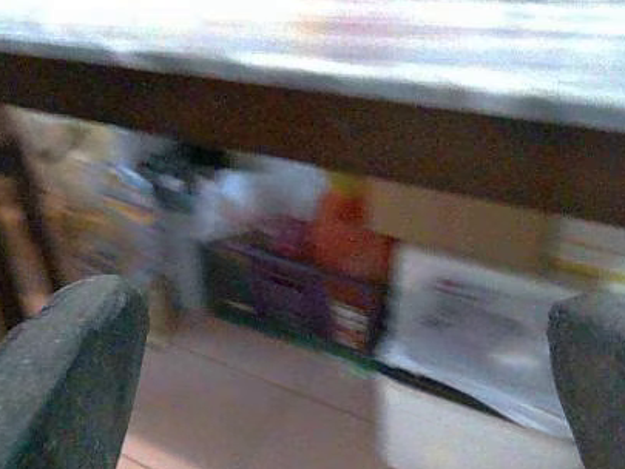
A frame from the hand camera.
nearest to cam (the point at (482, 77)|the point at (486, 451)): The point at (482, 77).
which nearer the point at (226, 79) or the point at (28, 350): The point at (28, 350).
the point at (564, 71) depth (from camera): 0.449 m.
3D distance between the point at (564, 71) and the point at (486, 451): 0.598 m.
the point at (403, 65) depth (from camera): 0.473 m.
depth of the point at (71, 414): 0.069 m.
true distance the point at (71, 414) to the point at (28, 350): 0.009 m.
